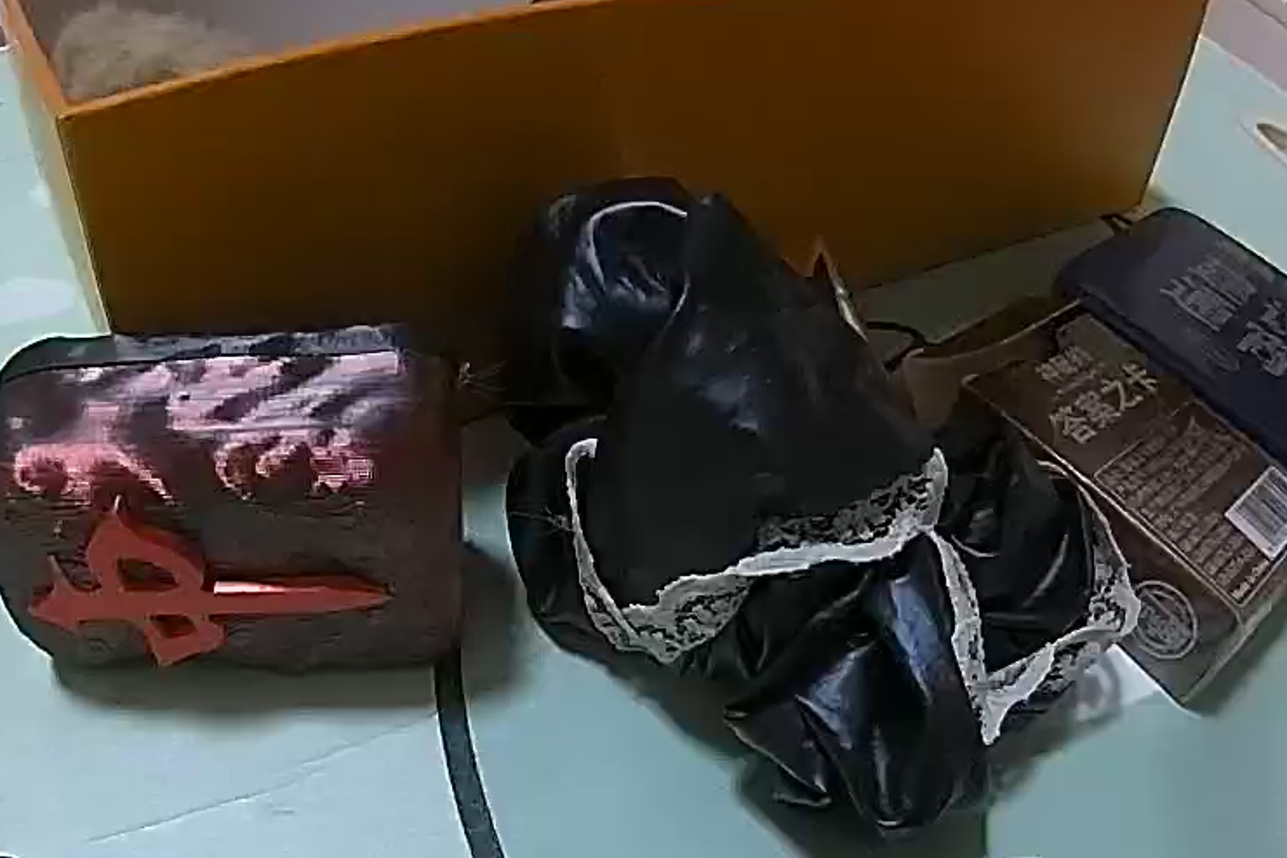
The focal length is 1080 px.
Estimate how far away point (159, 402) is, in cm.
11.2
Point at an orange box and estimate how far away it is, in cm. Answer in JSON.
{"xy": [906, 119], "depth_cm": 15.7}
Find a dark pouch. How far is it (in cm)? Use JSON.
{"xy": [162, 495], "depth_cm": 10.9}
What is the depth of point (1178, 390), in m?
0.15
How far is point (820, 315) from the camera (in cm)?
11.0
